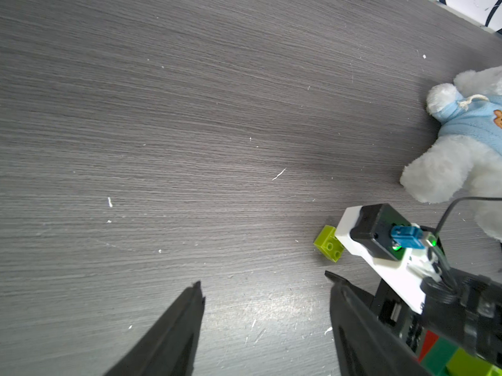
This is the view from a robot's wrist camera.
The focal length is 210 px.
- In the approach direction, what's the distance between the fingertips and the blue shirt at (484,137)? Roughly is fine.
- 24 cm
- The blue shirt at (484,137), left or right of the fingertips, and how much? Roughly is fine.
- right by 32 cm
